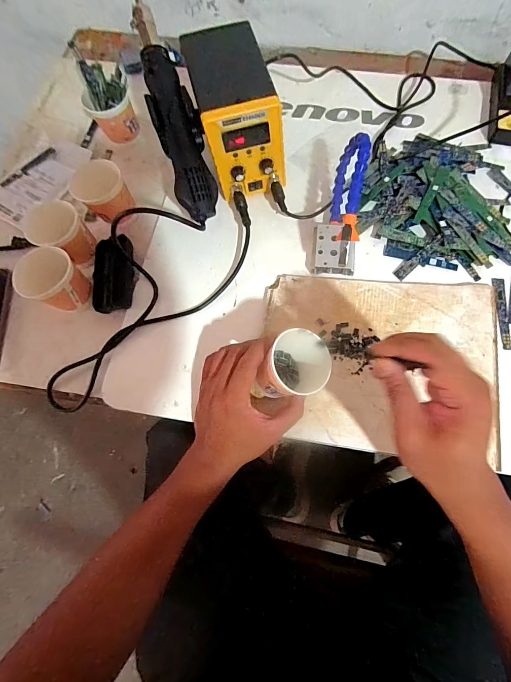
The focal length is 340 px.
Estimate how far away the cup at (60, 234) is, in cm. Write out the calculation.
Opposite edges: (23, 218), (95, 251)
Real size ≈ 10.8 cm
Size in pixels = √((95 − 23)² + (251 − 218)²) = 79 px
Distance from the camera = focal length × real size ÷ size in pixels = 340 × 10.8 ÷ 79 = 46.5 cm
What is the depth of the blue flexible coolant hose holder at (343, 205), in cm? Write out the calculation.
Opposite edges: (352, 136), (333, 273)
Real size ≈ 18.1 cm
Size in pixels = √((352 − 333)² + (273 − 136)²) = 138 px
Distance from the camera = focal length × real size ÷ size in pixels = 340 × 18.1 ÷ 138 = 44.6 cm
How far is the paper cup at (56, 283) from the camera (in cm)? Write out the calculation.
Opposite edges: (12, 283), (90, 283)
Real size ≈ 10.3 cm
Size in pixels = 90 − 12 = 78 px
Distance from the camera = focal length × real size ÷ size in pixels = 340 × 10.3 ÷ 78 = 44.9 cm
